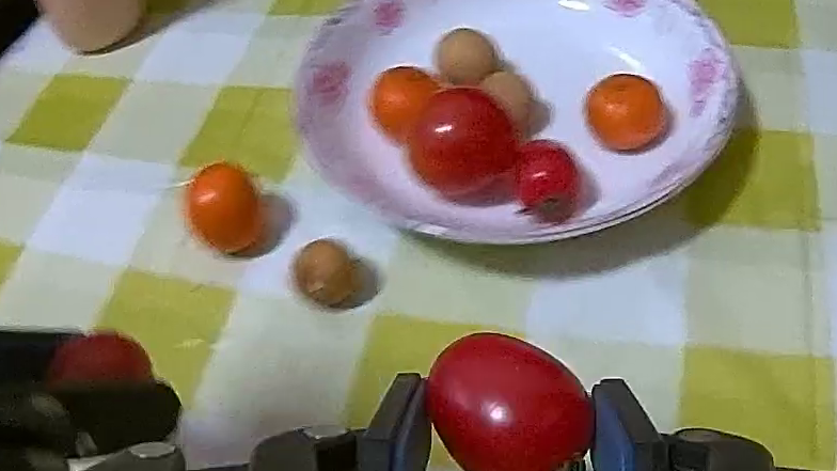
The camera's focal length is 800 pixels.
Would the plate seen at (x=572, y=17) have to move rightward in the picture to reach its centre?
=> No.
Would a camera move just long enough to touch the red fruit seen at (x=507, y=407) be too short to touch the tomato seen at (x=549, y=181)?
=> Yes.
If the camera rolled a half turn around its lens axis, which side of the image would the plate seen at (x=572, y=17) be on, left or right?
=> Left.
